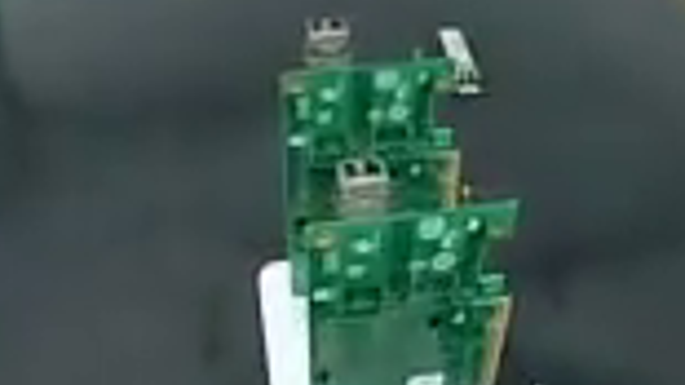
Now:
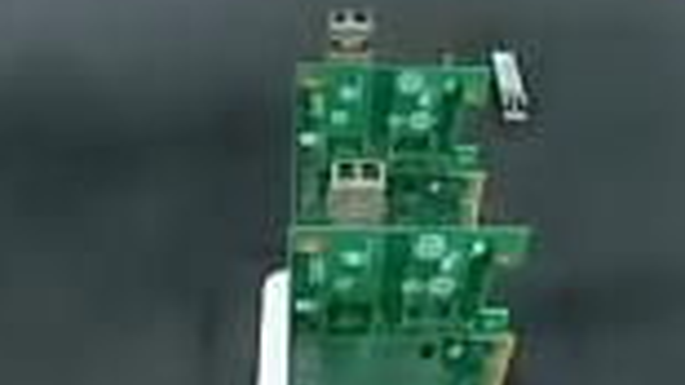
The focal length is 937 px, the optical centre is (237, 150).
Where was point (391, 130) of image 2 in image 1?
[372, 124]
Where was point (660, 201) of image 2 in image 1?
[615, 154]
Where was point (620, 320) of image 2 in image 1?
[594, 270]
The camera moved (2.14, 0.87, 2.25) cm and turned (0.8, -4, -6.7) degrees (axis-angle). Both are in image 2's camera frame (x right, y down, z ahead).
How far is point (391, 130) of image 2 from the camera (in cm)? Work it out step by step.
Same point in image 1: (372, 124)
Lens distortion: small
Corrected for the turn = (372, 124) rotated by (-0.8, 4, 6.7) degrees = (441, 157)
Disparity in x = 441 − 391 = 50 px
Pixels from centre = 441 − 237 = 204 px
Depth = (focal length × move right − pixels from centre × move ahead) ÷ disparity = (937 × 2.14 − 204 × 2.25) ÷ 50 = (2005.18 − 459) ÷ 50 = 1546.18 ÷ 50 = 30.9 cm
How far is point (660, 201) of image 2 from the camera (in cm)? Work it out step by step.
Same point in image 1: (615, 154)
Lens distortion: too large to triangulate
Depth ≈ 45.6 cm
